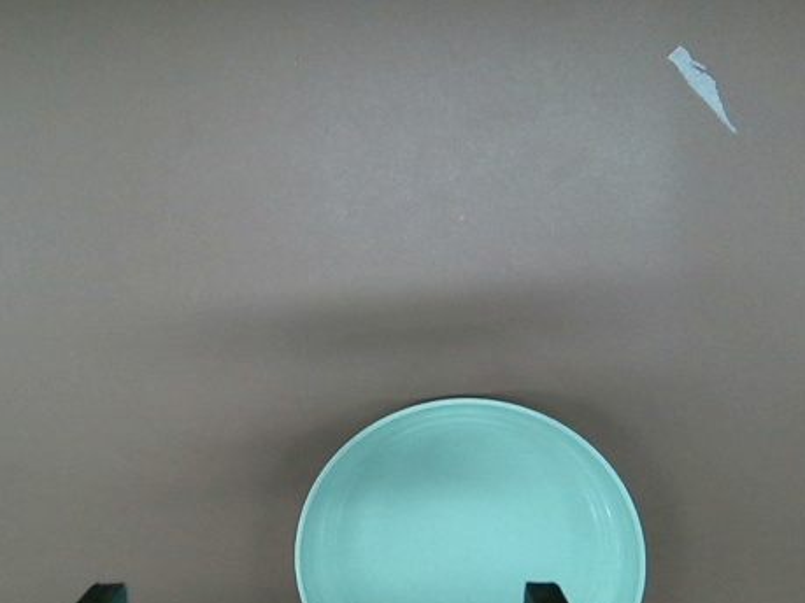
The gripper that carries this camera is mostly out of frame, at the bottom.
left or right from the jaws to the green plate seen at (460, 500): right
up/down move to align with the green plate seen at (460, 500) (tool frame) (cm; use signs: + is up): -5.2
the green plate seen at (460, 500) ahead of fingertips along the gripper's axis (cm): 23.3
